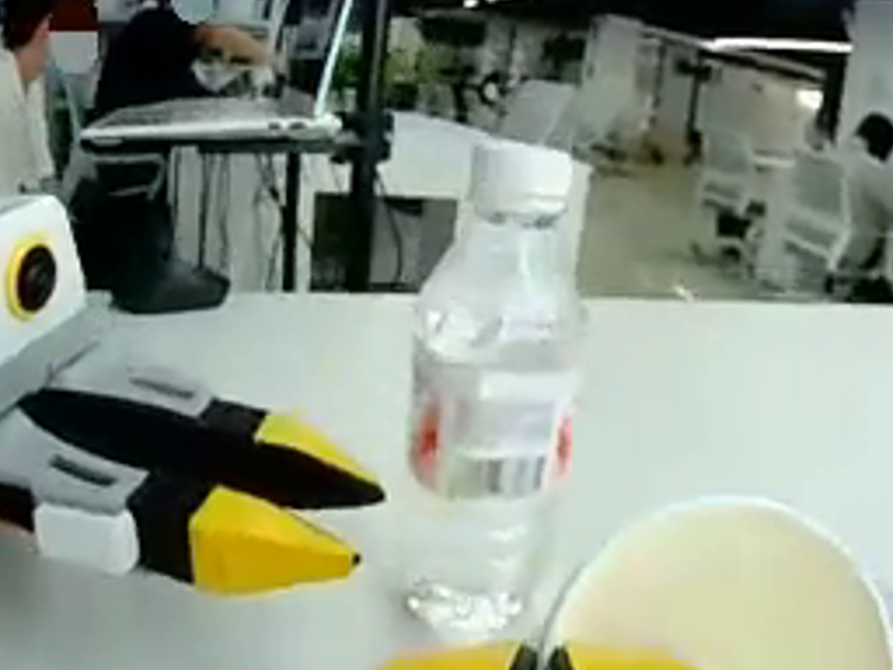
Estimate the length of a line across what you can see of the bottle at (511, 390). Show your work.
Actual size: about 5.2 cm
Edges: (412, 385), (572, 394)
Size in pixels = sqrt((572 - 412)^2 + (394 - 385)^2) = 160 px
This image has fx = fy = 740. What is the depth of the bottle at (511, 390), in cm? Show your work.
Distance = focal length * actual size / size in pixels = 740 * 5.2 / 160 = 24.1 cm
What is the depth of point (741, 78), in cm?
497.8
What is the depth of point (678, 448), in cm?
45.3
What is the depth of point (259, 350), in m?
0.511
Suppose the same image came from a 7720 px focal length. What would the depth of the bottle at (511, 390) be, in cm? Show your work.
Distance = focal length * actual size / size in pixels = 7720 * 5.2 / 160 = 250.9 cm
